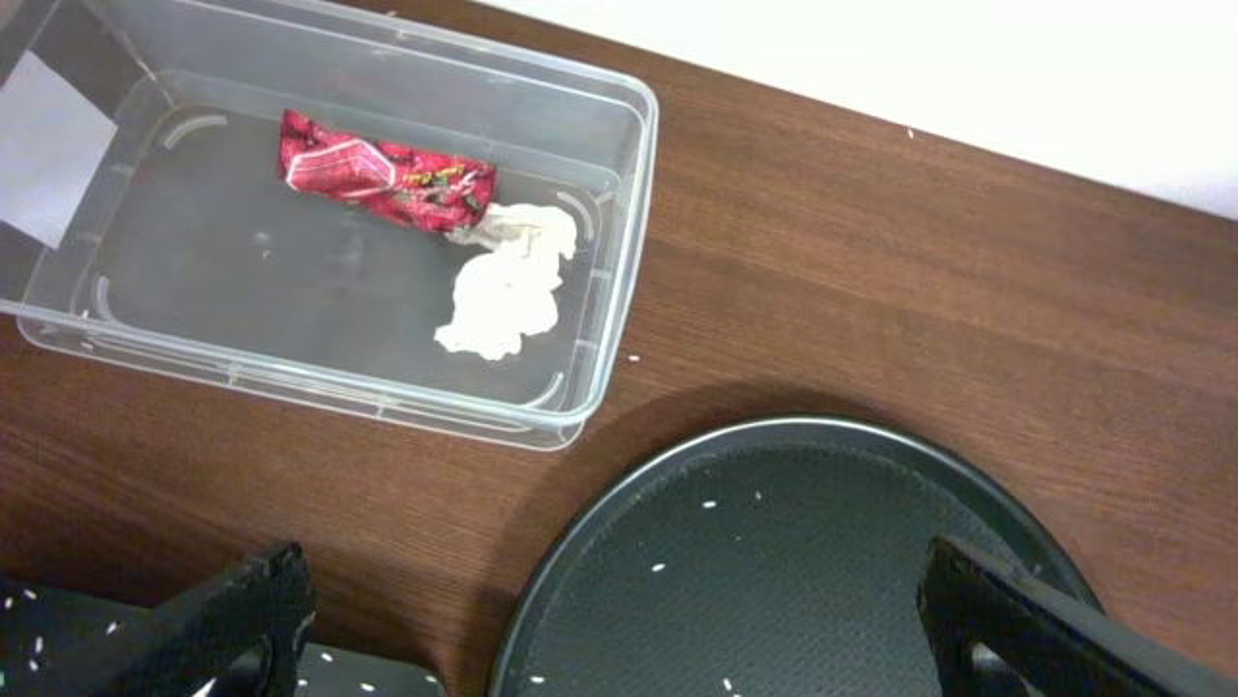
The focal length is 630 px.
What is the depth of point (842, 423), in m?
0.380
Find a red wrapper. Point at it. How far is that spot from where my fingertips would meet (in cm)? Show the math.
Where the fingertips would meet: pixel (615, 572), depth ≈ 9.5 cm
Red wrapper: pixel (422, 186), depth ≈ 38.1 cm
Ahead = object depth − fingertip depth = 38.1 − 9.5 = 28.6 cm
Right of the fingertips ≈ -12.0 cm
Down from the fingertips ≈ -13.2 cm
Straight-line distance = √(ahead² + right² + down²) = √(28.6² + (-12.0)² + (-13.2)²) = 33.7 cm
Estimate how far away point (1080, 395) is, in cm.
42.6
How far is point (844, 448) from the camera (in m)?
0.387
